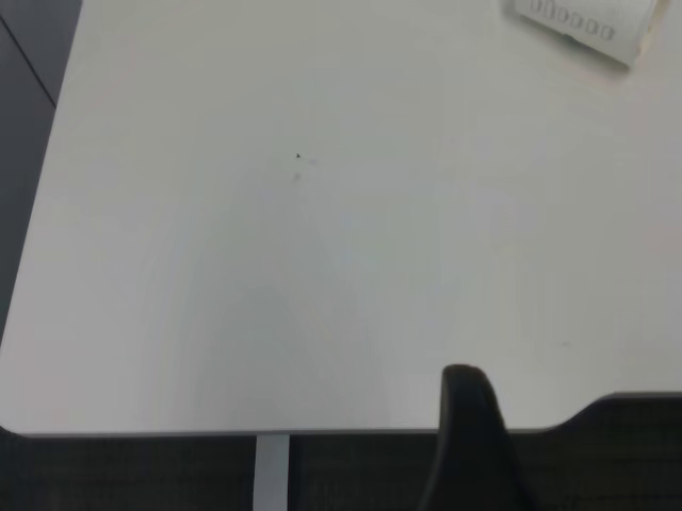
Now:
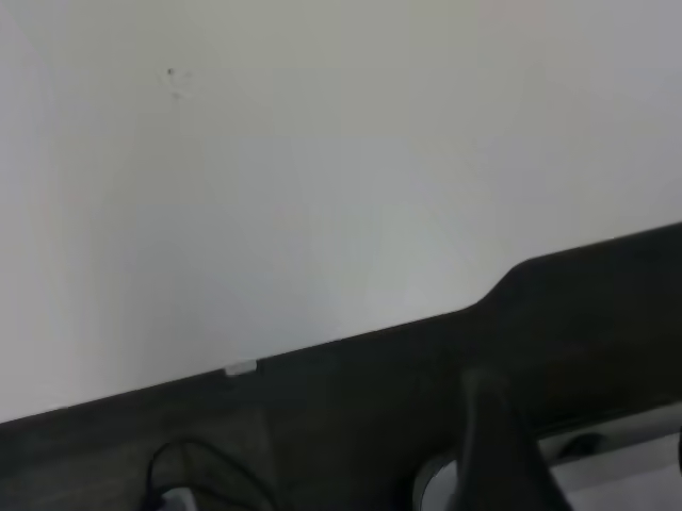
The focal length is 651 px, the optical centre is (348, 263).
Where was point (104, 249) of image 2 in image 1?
[195, 291]
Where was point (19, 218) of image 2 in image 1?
[128, 248]
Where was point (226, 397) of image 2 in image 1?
out of view
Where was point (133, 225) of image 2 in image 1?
[228, 275]
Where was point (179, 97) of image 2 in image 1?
[301, 177]
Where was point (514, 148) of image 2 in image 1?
[613, 282]
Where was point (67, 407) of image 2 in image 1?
[111, 433]
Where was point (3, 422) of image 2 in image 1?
[45, 432]
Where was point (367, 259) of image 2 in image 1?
[445, 355]
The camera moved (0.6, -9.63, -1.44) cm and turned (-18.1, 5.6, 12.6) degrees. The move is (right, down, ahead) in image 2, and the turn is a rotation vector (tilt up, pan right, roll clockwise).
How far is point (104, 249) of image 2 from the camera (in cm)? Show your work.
Same point in image 1: (195, 291)
Lens distortion: small
Without the rotation = (195, 291) rotated by (18.1, -5.6, -12.6) degrees = (108, 123)
Disparity in y = 123 − 249 = -126 px
Pixels from centre = 123 − 263 = -140 px
Depth = (focal length × move down − pixels from centre × move ahead) / disparity = (651 × (-9.63) − (-140) × (-1.44)) / (-126) = (-6269.13 − 201.6) / (-126) = -6470.73 / (-126) = 51.4 cm
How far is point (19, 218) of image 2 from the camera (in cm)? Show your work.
Same point in image 1: (128, 248)
Lens distortion: small
Without the rotation = (128, 248) rotated by (18.1, -5.6, -12.6) degrees = (20, 92)
Disparity in y = 92 − 218 = -126 px
Pixels from centre = 92 − 263 = -171 px
Depth = (focal length × move down − pixels from centre × move ahead) / disparity = (651 × (-9.63) − (-171) × (-1.44)) / (-126) = (-6269.13 − 246.24) / (-126) = -6515.37 / (-126) = 51.7 cm
